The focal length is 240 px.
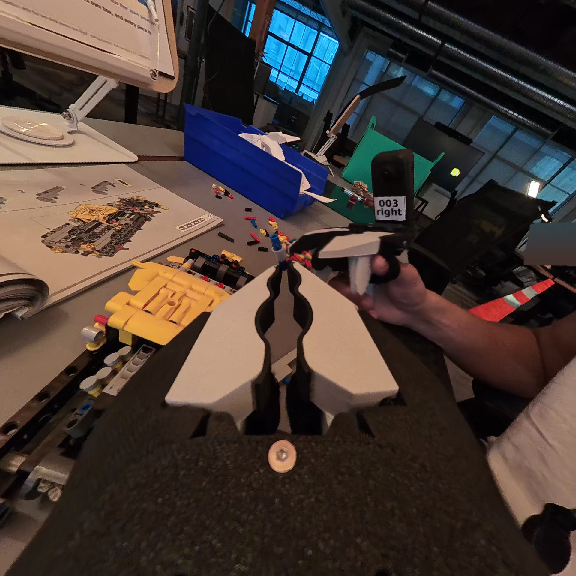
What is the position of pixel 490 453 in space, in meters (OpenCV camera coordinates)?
(0.241, 0.197, 0.287)

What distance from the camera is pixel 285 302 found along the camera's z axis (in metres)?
0.308

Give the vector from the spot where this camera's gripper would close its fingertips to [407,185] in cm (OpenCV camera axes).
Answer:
(13.5, -10.1, 11.9)

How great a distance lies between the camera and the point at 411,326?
1.093 feet

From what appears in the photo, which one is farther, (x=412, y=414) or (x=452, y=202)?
(x=452, y=202)

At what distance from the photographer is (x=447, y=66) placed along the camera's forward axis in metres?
4.671

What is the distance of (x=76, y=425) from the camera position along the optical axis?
11.7 centimetres

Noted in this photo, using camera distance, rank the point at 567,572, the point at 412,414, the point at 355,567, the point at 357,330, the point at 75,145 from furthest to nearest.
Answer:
1. the point at 75,145
2. the point at 567,572
3. the point at 357,330
4. the point at 412,414
5. the point at 355,567

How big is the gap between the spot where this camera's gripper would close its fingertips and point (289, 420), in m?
0.128

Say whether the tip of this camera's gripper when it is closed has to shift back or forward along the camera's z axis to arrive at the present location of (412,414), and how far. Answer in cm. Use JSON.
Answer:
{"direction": "back", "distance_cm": 9.2}

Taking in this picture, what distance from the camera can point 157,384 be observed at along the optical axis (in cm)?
6.8

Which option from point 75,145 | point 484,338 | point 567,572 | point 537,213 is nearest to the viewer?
point 567,572

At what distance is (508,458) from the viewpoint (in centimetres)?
26.8

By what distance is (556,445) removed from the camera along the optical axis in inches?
9.27

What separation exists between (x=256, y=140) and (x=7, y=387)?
53.7 cm

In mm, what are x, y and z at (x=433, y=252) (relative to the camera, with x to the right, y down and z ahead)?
(701, -172, 1163)

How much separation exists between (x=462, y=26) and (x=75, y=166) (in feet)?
18.163

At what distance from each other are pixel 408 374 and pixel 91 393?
152 mm

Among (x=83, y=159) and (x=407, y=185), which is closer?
(x=407, y=185)

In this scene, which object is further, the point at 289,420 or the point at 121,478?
the point at 289,420

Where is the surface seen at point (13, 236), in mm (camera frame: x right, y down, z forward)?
(-239, -45, 211)

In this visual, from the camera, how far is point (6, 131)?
1.031ft

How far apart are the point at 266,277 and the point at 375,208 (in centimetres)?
24.7

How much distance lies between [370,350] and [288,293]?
9.77 inches

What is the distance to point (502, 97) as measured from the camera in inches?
176.24

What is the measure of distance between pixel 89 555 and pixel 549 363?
1.579 ft

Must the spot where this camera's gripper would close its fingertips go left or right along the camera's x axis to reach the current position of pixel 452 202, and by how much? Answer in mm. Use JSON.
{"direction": "right", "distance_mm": 3382}
